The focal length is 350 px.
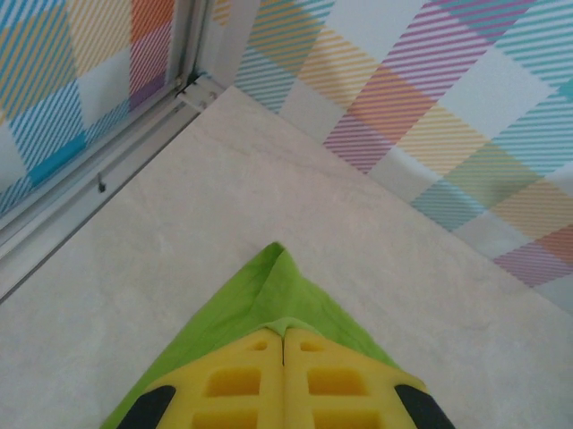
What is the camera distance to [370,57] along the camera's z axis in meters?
0.446

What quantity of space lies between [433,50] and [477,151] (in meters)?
0.152

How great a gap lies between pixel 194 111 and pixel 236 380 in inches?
19.95

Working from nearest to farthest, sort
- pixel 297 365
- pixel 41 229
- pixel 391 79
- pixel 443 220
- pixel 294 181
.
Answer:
pixel 297 365, pixel 41 229, pixel 391 79, pixel 294 181, pixel 443 220

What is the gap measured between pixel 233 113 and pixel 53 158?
0.815 feet

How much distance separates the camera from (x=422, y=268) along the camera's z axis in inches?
20.82

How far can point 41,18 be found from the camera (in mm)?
294

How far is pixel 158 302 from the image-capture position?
0.372m

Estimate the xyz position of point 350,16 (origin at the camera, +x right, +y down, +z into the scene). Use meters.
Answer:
(0.083, -0.241, 0.421)

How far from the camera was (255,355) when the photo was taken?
0.075 m

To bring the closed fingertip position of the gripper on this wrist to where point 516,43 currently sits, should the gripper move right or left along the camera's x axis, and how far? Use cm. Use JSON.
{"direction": "right", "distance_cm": 24.9}

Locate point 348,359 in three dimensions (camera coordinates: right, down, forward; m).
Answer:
(0.014, 0.030, 0.073)

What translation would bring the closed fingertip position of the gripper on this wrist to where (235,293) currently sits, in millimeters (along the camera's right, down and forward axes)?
(-51, 52, 298)

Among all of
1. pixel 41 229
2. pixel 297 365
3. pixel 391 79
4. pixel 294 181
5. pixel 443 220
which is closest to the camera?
pixel 297 365

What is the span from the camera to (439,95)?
442mm

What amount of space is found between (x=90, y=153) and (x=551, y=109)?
1.831 ft

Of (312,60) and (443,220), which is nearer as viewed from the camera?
(312,60)

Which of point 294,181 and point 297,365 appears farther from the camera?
point 294,181

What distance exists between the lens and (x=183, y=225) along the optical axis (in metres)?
0.422

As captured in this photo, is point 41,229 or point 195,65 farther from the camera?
point 195,65

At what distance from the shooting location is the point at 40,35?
302 mm

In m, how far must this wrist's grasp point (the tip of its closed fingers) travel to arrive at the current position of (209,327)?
0.293

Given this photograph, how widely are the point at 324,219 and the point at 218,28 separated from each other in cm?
31.7

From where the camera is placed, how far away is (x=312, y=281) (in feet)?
1.473

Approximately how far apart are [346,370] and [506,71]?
447mm

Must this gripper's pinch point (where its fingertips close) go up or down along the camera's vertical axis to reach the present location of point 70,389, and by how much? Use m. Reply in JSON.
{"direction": "down", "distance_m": 0.120}

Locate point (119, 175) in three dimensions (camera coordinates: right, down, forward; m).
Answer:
(-0.202, -0.050, 0.437)
